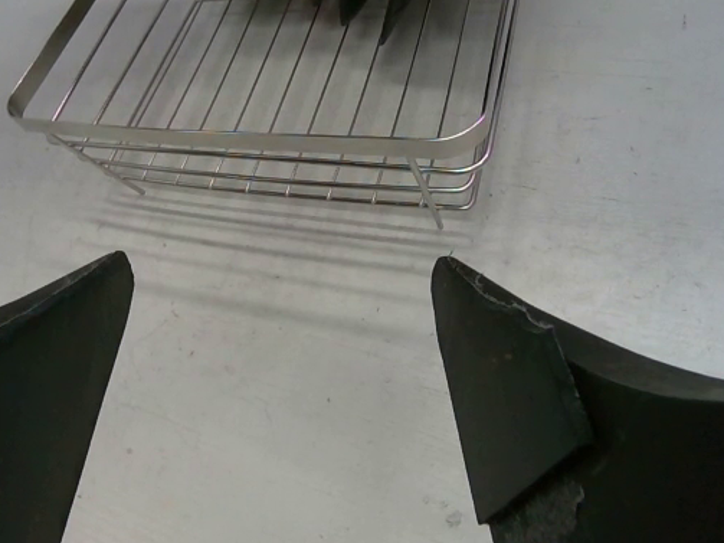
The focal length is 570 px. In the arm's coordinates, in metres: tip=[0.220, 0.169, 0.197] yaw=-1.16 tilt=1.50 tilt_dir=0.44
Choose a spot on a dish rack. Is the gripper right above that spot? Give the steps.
Dish rack: pixel (243, 94)
Spot straight below the gripper: (408, 431)
Offset right in the image ≈ -0.108 m
Offset up in the image ≈ 0.270 m
Image right, in the arm's axes = (cos(yaw), sin(yaw)) = (cos(-1.16), sin(-1.16)) = (0.399, -0.917)
Image up, in the arm's axes = (-sin(yaw), cos(yaw)) = (0.917, 0.399)
Move = offset right * image right + offset up * image up = -0.108 * (0.399, -0.917) + 0.270 * (0.917, 0.399) = (0.204, 0.207) m
Target = tip + move = (0.220, 0.169) + (0.204, 0.207) = (0.424, 0.376) m
Distance to move = sqrt(0.204^2 + 0.207^2) = 0.291 m
Lined up (within 0.02 m)? 0.291 >= 0.02, so no
